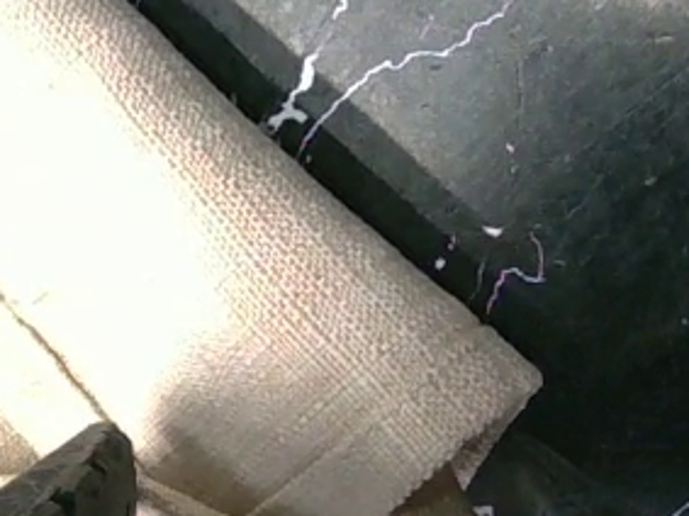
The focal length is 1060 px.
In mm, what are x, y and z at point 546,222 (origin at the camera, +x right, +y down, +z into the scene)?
(26, -4, 138)

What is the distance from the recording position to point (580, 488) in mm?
116

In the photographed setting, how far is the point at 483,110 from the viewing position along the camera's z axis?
5.40 inches

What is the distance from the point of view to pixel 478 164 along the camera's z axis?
0.458ft

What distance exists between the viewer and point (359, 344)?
12.8 cm

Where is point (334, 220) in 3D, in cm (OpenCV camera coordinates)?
(-0.1, -0.5, 13.4)

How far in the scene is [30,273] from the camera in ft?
0.510

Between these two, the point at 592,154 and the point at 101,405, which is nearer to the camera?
the point at 592,154

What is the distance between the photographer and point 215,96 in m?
0.141

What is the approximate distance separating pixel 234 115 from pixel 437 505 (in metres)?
0.057

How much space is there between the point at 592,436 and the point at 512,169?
0.127ft

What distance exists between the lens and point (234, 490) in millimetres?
143

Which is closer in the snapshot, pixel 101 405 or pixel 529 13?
pixel 529 13

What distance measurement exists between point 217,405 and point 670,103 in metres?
0.069

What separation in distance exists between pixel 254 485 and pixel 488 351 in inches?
1.49

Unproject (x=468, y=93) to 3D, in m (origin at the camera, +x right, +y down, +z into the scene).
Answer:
(0.016, -0.021, 0.137)

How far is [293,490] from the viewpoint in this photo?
0.138 m

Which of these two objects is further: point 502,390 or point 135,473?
point 135,473

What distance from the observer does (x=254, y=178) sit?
13.4cm

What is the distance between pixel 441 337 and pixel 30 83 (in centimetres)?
6.4

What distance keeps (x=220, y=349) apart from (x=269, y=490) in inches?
0.80
